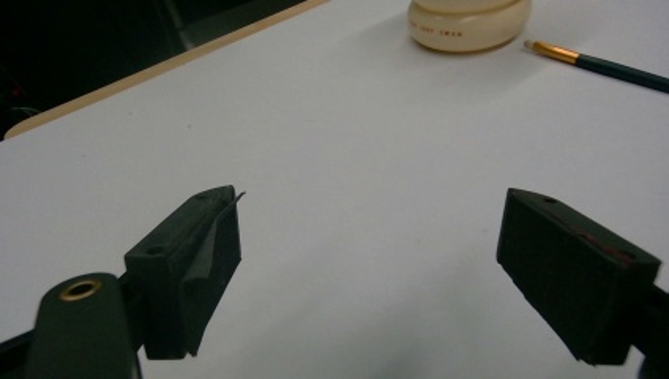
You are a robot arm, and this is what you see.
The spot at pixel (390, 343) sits 14.1 centimeters from the camera.
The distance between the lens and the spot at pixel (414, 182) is 20.0 centimeters.
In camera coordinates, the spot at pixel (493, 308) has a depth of 14.4 centimeters.
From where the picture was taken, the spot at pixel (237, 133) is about 26.8 centimeters away.
